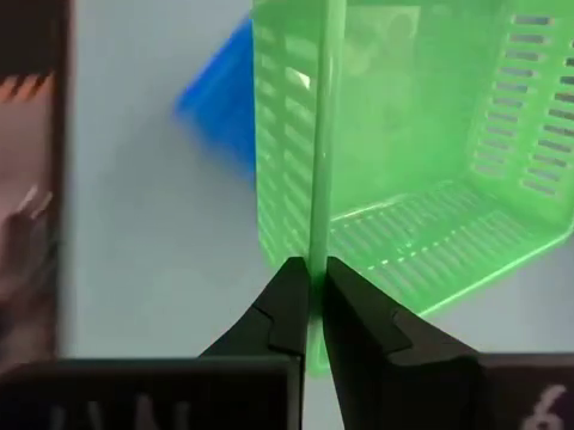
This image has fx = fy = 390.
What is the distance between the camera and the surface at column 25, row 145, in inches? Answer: 12.9
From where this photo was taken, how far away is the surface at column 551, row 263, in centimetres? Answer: 34.6
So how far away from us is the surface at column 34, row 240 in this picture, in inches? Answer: 12.1
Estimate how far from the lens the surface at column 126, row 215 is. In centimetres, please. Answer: 32.0
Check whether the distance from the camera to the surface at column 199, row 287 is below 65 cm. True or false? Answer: True.
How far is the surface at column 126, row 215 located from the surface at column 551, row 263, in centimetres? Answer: 37.1
